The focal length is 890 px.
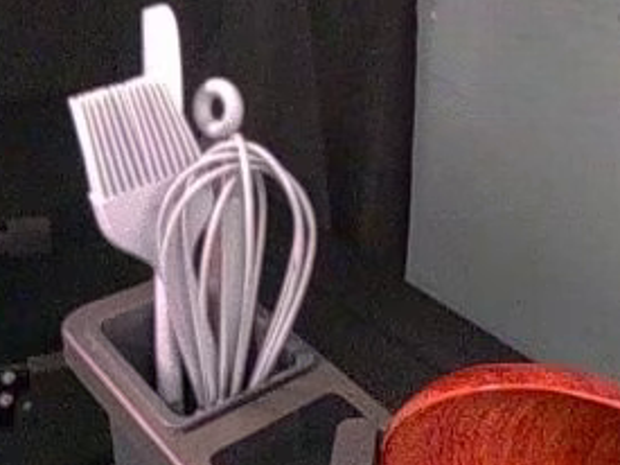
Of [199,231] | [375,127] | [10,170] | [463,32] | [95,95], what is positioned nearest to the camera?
[95,95]

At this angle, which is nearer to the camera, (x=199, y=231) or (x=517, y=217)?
(x=199, y=231)

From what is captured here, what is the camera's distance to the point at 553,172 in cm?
86.2

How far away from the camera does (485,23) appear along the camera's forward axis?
864mm

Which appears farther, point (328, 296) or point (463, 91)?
point (463, 91)

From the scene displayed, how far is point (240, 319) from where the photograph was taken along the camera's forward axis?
1.008 feet

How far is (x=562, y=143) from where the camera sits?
0.841m

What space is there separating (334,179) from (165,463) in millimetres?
766

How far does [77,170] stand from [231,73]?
22.4cm

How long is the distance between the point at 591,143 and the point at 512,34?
13.3 cm

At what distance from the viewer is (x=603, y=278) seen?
0.860m

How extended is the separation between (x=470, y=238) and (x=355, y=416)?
72.8 cm

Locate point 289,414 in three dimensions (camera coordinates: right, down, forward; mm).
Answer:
(-5, 55, 284)

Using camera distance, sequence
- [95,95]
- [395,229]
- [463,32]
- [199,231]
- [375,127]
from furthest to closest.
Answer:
[395,229] → [375,127] → [463,32] → [199,231] → [95,95]

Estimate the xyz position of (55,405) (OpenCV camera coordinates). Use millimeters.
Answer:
(-134, 91, 523)

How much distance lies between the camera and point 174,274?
0.956ft

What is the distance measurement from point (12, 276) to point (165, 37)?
1.274 feet

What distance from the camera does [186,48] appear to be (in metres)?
0.906

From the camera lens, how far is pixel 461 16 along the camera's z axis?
0.888 meters

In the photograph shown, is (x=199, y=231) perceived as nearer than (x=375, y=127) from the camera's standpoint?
Yes

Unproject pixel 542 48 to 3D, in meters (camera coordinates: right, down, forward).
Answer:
(0.221, -0.175, 0.819)

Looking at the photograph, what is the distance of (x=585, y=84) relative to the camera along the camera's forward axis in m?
0.793

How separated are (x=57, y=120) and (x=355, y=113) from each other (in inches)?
11.95
